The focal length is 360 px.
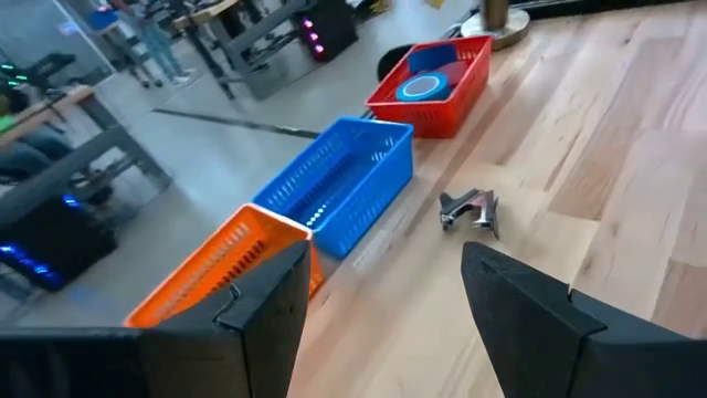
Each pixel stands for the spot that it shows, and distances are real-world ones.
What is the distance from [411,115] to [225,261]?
0.254 metres

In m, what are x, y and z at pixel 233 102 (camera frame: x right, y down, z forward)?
(-1.261, -1.038, 3.678)

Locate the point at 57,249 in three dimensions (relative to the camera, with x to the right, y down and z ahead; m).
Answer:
(-1.902, 0.295, 2.260)

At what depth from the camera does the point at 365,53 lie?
3.251m

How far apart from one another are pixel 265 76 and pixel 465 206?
150.53 inches

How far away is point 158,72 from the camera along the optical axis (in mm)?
4589

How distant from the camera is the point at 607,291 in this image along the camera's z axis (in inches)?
9.17

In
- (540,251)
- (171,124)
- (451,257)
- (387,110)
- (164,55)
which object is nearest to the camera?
(540,251)

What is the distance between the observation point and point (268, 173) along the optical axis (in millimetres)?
2367

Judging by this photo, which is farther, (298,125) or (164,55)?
(164,55)

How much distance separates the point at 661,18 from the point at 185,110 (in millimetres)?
4403

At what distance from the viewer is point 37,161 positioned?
2.357m

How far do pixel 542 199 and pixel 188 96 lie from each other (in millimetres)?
4822

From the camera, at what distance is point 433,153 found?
40.6 centimetres

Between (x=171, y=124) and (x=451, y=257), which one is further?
(x=171, y=124)

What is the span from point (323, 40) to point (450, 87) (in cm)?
327.1

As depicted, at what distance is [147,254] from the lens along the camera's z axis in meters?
2.214

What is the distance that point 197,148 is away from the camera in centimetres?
314.3

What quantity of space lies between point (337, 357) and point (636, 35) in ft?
1.614

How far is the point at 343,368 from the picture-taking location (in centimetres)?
26.4

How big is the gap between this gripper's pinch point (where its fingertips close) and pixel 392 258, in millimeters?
215

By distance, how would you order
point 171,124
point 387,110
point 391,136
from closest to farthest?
point 391,136, point 387,110, point 171,124

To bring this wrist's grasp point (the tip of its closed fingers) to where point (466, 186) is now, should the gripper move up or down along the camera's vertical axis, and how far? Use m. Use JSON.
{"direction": "up", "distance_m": 0.035}

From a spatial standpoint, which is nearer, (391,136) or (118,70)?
(391,136)

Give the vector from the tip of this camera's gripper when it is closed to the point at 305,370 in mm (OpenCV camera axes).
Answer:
(-49, 110, 164)

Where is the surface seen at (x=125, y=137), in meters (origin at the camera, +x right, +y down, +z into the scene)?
(-1.710, -0.485, 2.633)

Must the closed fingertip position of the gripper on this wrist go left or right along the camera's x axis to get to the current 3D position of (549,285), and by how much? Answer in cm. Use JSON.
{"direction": "right", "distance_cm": 3.1}
